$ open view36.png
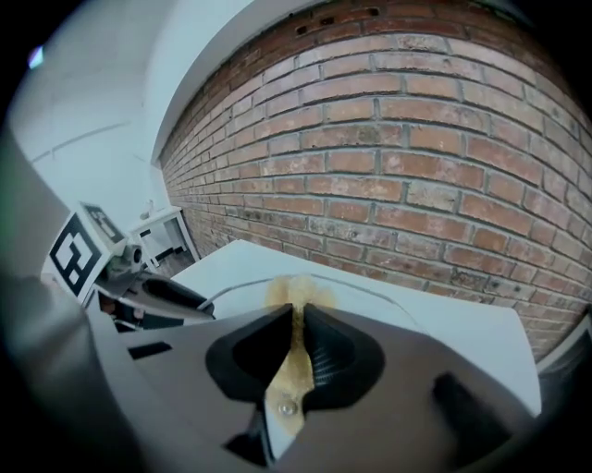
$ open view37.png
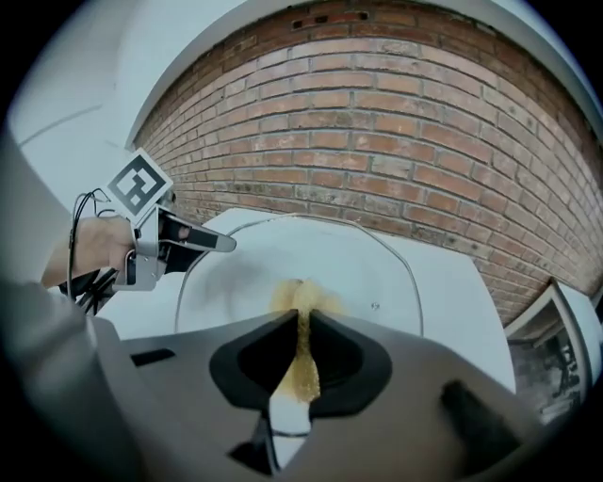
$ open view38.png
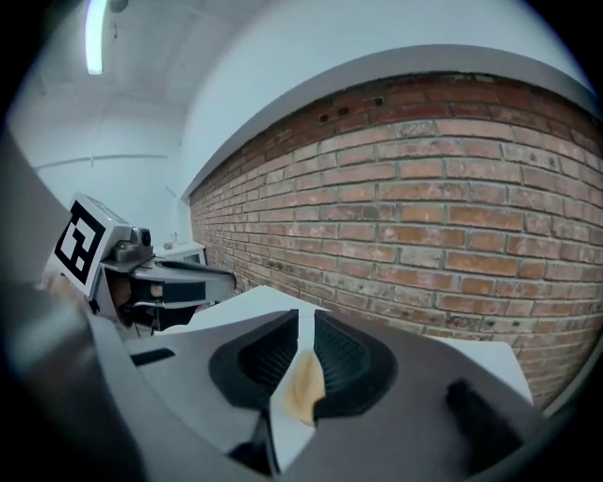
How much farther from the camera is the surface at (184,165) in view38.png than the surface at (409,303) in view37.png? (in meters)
1.159 m.
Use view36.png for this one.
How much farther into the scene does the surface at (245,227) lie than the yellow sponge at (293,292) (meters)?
0.530 m.
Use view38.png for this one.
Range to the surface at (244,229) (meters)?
0.832 m.
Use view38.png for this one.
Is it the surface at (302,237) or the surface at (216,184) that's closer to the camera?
The surface at (302,237).
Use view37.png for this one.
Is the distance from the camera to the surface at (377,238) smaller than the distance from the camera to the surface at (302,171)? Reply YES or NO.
YES.
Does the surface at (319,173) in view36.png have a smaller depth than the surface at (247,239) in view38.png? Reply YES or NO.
YES.
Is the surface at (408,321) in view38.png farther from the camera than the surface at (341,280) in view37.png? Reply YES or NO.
YES.
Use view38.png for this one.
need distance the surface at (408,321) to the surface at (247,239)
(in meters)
0.860 m.
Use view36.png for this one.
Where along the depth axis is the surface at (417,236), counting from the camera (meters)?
0.269 m.
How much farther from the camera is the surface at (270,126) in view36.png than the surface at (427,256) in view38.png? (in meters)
0.049 m.
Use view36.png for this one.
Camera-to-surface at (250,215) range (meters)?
0.586 m.
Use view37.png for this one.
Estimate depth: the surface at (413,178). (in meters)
0.328 m.
